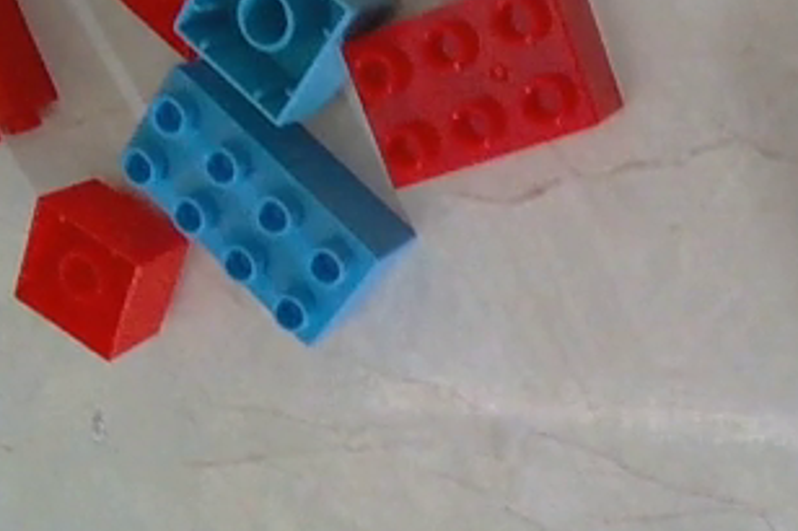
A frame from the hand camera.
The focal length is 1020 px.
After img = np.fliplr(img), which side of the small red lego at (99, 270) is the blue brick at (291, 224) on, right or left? Left
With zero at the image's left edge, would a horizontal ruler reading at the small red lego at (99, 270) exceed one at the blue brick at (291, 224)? No
